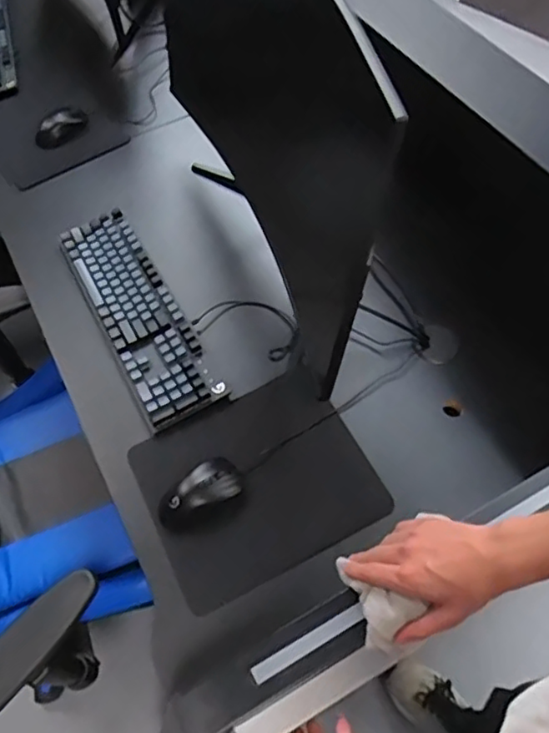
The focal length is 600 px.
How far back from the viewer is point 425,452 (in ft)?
3.02

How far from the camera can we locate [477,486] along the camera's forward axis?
2.919 feet

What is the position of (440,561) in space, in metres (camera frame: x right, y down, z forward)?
(0.150, 0.177, 0.557)

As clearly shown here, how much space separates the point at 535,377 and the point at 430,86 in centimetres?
44.6

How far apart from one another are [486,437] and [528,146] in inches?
16.10

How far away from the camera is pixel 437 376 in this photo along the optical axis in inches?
36.25

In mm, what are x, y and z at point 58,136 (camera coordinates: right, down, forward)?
(-421, -448, 1139)

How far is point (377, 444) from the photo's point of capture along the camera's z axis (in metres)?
0.94

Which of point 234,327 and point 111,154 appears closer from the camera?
point 234,327

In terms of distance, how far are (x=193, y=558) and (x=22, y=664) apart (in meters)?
0.25

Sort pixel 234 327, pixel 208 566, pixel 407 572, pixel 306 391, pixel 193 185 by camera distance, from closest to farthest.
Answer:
pixel 407 572, pixel 208 566, pixel 306 391, pixel 234 327, pixel 193 185

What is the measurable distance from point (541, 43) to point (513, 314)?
207.6 centimetres

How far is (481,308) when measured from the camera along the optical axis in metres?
0.92

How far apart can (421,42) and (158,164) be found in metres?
0.53

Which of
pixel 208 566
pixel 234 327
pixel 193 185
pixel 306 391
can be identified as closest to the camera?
pixel 208 566

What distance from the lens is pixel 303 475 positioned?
0.81 m

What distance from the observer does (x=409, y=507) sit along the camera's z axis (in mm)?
930

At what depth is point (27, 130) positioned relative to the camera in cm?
115.8

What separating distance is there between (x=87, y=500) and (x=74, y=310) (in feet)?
1.05

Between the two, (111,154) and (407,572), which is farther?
(111,154)

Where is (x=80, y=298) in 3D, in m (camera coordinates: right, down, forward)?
(-0.315, -0.110, 0.960)

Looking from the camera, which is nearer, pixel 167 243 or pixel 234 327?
pixel 234 327

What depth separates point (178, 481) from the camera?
0.83m
